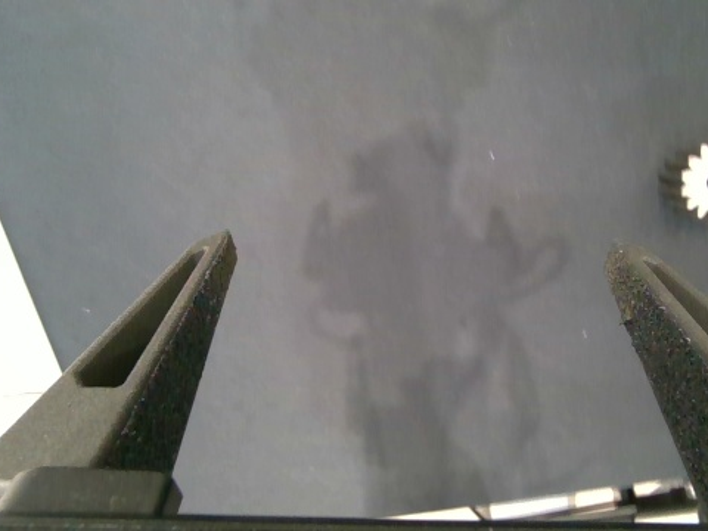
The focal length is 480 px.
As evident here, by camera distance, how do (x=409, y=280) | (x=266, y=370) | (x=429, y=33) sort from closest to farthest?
(x=429, y=33), (x=409, y=280), (x=266, y=370)

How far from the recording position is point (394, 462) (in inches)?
13.67

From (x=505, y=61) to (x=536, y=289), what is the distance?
142mm

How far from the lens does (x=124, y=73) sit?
29.3 centimetres

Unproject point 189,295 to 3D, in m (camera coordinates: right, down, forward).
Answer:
(-0.033, 0.006, 0.098)

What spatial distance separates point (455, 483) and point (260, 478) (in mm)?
145

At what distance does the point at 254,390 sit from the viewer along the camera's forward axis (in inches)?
13.48

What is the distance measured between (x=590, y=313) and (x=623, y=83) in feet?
0.469

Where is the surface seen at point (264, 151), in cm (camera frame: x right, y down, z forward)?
(-5.4, -7.0, 29.8)

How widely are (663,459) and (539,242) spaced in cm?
18.7

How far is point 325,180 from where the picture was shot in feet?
0.984

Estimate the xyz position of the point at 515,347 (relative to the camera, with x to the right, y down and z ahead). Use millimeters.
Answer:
(109, 55, 317)

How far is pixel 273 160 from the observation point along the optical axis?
299mm

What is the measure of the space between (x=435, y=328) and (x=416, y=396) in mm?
52

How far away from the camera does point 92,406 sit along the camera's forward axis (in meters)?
0.074

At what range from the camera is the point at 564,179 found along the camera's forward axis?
0.937ft

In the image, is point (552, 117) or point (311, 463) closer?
point (552, 117)

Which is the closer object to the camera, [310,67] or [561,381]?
[310,67]

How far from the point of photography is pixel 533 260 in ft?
0.986

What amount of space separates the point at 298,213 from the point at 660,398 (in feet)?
0.787

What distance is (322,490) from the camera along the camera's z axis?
1.176ft

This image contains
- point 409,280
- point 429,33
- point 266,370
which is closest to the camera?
point 429,33

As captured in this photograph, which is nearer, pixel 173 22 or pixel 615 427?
pixel 173 22
